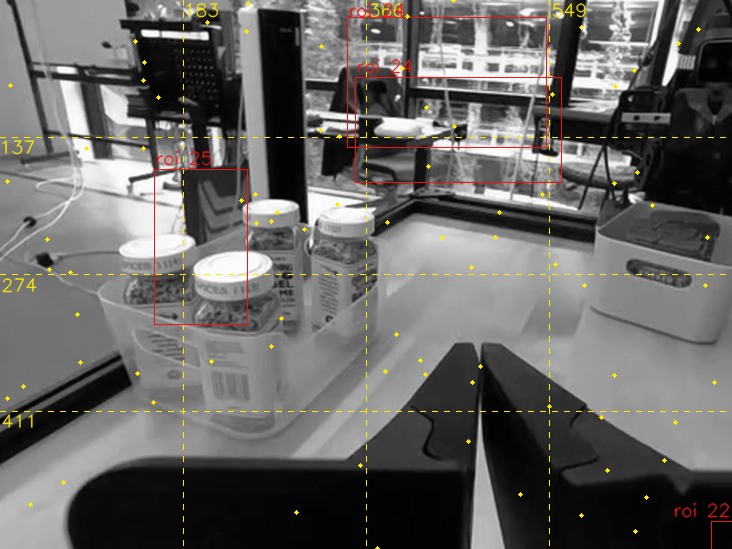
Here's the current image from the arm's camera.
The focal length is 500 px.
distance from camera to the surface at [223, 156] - 9.5 feet
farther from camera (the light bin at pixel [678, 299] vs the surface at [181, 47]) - the surface at [181, 47]
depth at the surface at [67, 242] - 10.4 feet
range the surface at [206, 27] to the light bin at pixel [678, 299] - 7.6 feet
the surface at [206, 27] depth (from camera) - 7.4 feet
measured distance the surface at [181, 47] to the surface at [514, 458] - 8.7 feet
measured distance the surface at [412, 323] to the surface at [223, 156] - 8.7 feet
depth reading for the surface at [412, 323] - 1.5 feet
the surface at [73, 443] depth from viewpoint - 1.1 feet
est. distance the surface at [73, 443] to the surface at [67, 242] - 10.7 feet
